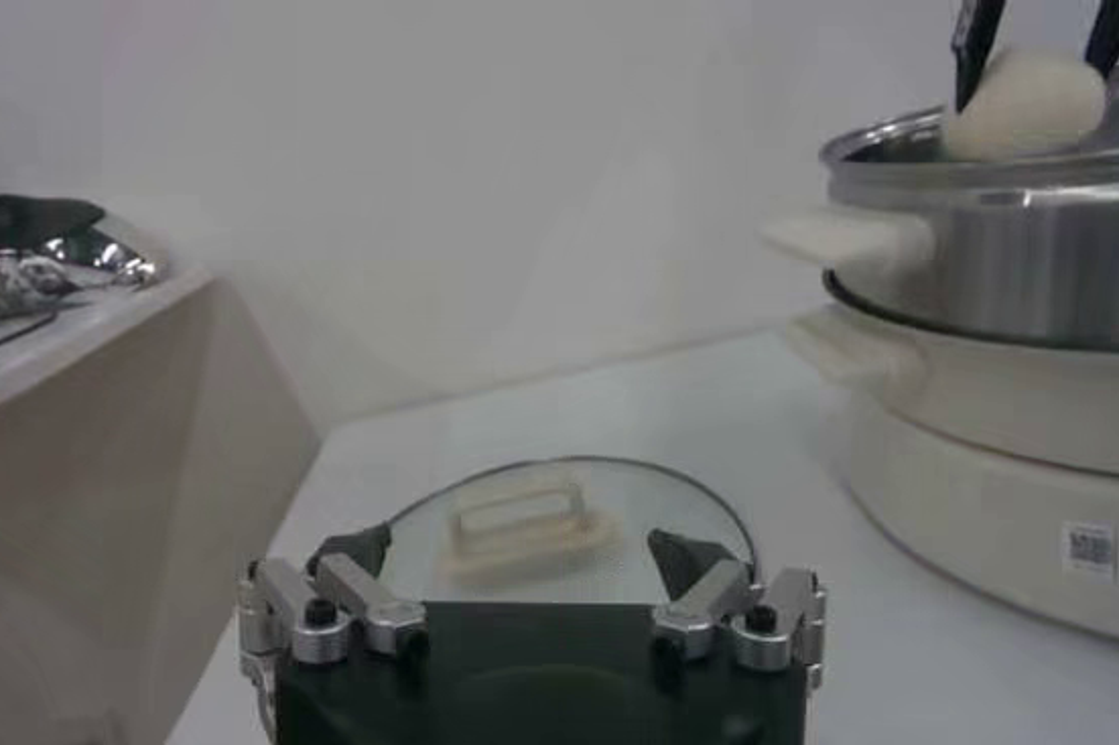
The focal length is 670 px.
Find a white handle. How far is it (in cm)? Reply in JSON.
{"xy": [839, 236], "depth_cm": 30.0}
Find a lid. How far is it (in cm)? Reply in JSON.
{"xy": [531, 532], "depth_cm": 41.8}
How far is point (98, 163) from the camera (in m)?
0.646
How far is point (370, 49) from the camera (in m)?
0.608
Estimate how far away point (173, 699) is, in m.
0.907
